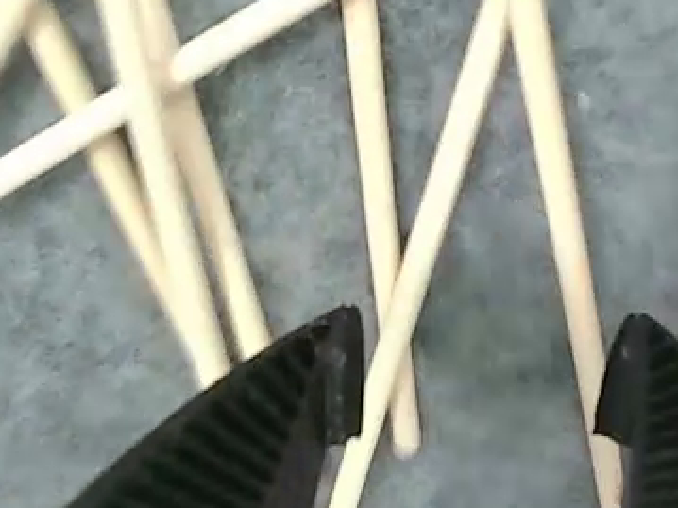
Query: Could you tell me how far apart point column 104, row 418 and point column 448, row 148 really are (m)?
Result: 0.091 m
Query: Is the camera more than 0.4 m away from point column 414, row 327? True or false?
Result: false
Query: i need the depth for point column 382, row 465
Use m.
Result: 0.192 m
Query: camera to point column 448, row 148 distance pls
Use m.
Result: 0.158 m
